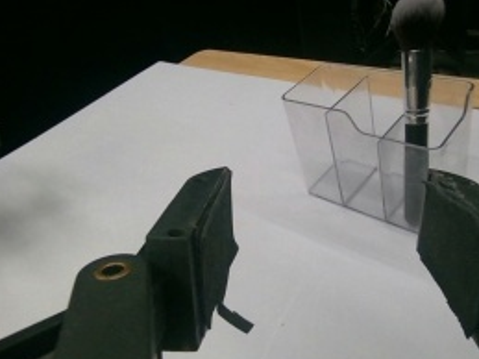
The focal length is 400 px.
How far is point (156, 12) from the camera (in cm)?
115.3
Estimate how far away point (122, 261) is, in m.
0.072
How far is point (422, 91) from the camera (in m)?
0.277
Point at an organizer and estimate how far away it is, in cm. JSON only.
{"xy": [343, 102], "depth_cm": 30.4}
